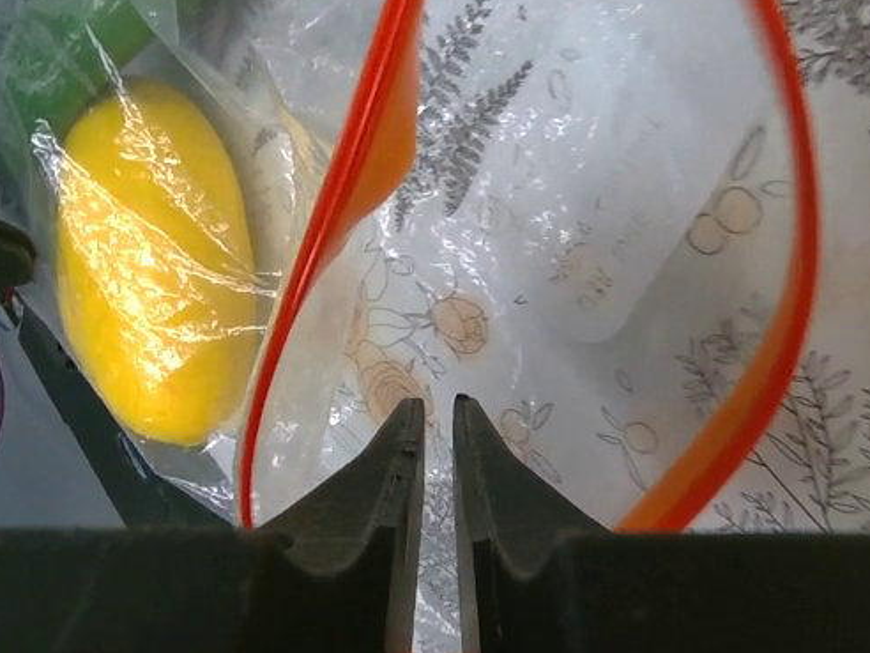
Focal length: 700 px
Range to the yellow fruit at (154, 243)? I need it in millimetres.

205 millimeters

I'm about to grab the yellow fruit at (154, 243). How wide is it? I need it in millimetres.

61 millimeters

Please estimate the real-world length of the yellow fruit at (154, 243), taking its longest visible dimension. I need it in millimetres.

109 millimeters

